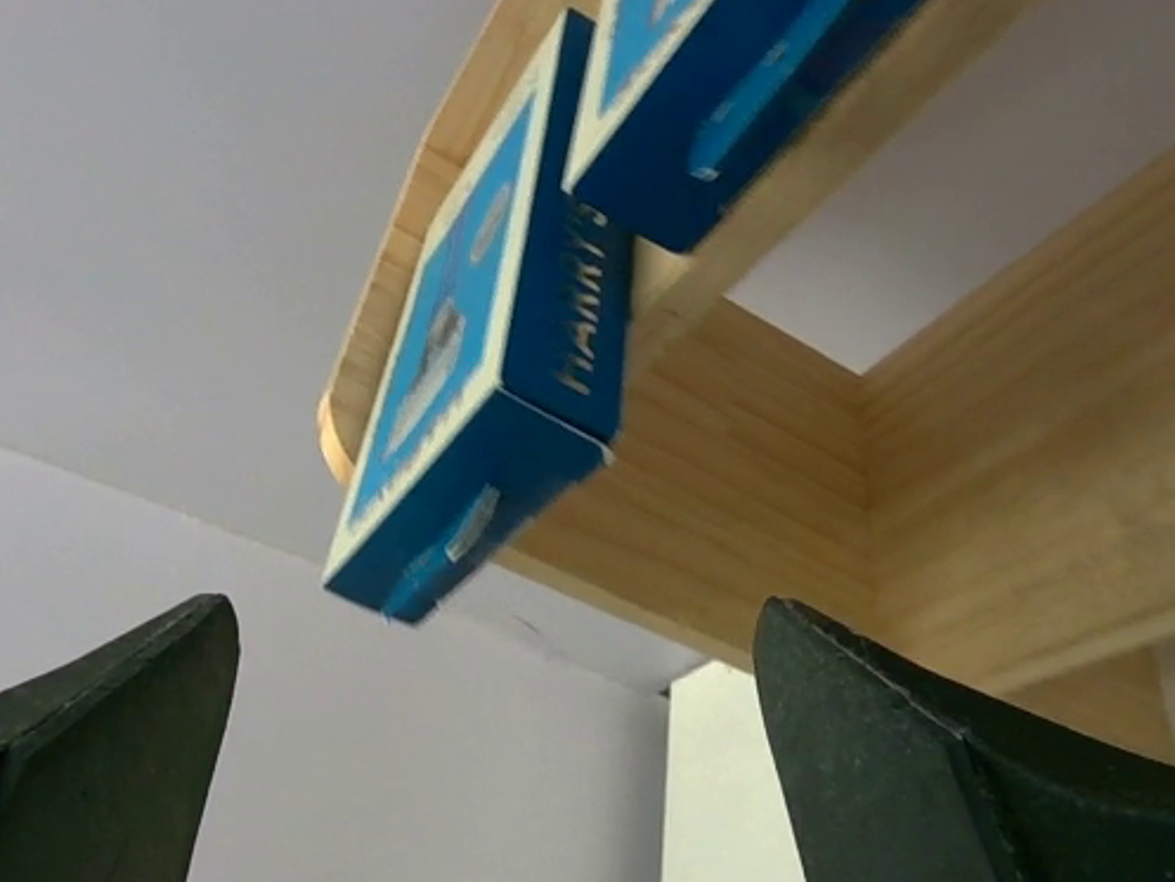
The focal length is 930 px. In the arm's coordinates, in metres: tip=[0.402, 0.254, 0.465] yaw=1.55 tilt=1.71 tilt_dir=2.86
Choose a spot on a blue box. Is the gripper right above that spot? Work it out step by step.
Blue box: pixel (734, 22)
Where the gripper would land: right of the picture
Gap right in the picture ~ 0.089 m, after correcting for the viewing angle (in raw pixels, the point is left of the landing spot)
Gap up in the picture ~ 0.083 m
Picture right, in the arm's axes = (cos(yaw), sin(yaw)) = (cos(1.55), sin(1.55)) = (0.021, 1.000)
Picture up, in the arm's axes = (-sin(yaw), cos(yaw)) = (-1.000, 0.021)
Move = gap right * picture right + gap up * picture up = 0.089 * (0.021, 1.000) + 0.083 * (-1.000, 0.021) = (-0.081, 0.091) m
Target = tip + move = (0.402, 0.254) + (-0.081, 0.091) = (0.321, 0.345) m
Distance to move = sqrt((-0.081)**2 + 0.091**2) = 0.122 m
Lined up (within 0.02 m)? 0.122 >= 0.02, so no
